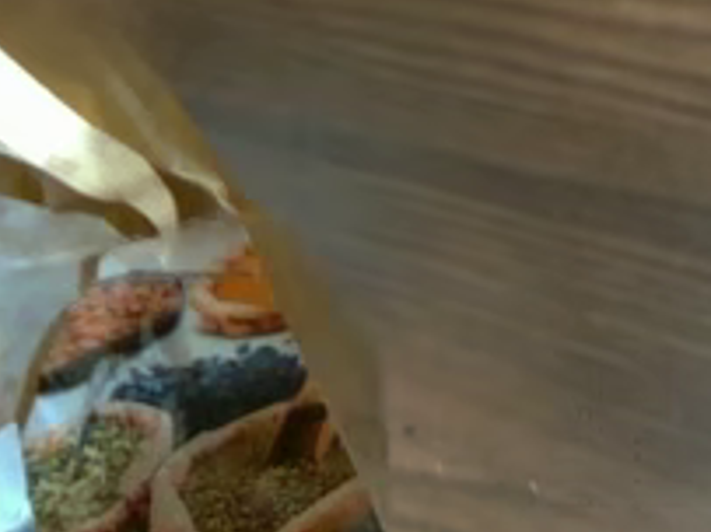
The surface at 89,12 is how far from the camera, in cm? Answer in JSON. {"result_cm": 34}
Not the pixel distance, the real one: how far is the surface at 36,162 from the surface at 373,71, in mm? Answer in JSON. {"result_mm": 141}
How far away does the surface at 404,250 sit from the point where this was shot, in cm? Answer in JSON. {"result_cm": 28}
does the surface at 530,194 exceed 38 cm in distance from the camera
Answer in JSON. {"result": false}
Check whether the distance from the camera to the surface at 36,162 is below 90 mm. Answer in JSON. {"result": false}
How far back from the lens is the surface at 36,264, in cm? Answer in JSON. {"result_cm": 14}
